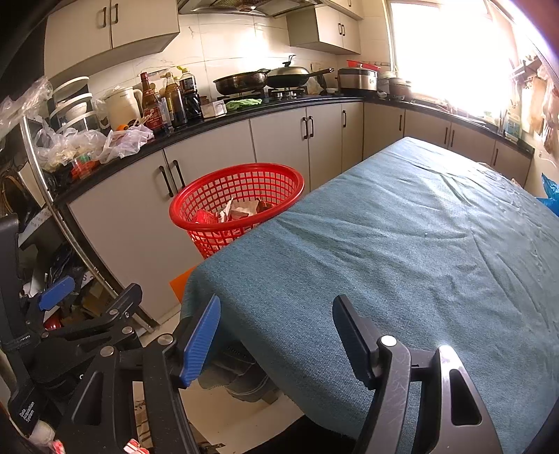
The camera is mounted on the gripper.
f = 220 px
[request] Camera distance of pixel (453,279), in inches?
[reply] Approximately 5.9 inches.
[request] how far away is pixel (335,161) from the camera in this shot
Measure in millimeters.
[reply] Approximately 1400 millimeters.
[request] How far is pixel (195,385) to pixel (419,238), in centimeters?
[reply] Approximately 93.0 centimeters.
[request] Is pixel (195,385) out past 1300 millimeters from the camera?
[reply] No.
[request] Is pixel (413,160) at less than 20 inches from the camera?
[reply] Yes.
